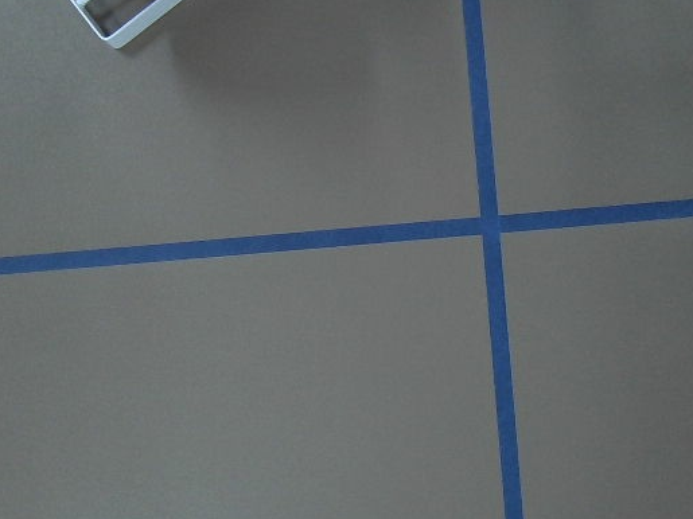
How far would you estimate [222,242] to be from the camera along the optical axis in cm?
35.7

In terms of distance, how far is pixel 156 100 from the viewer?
362mm

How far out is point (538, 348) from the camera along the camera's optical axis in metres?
0.341

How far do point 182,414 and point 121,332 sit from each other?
0.058 m

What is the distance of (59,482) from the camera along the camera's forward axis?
1.196 feet

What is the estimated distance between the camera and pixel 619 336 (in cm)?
33.6

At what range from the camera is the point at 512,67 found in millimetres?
344

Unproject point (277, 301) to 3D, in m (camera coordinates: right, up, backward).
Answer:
(-0.038, -0.024, -0.354)

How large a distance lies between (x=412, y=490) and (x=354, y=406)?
0.056 meters

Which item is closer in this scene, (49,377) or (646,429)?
(646,429)

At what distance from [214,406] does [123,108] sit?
0.177 m

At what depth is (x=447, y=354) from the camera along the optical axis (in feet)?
1.132

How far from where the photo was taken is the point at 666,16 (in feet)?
1.102

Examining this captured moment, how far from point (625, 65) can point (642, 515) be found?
0.248 metres

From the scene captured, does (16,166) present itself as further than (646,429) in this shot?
Yes

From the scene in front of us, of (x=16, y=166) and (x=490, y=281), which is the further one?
(x=16, y=166)

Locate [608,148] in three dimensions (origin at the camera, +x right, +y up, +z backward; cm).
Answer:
(14.5, 6.1, -33.8)

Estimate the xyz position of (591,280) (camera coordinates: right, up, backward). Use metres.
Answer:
(0.135, -0.011, -0.338)

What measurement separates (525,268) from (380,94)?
126 millimetres

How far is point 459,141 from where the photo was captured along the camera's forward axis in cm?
34.6

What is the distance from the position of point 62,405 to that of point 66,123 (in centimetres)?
16.1
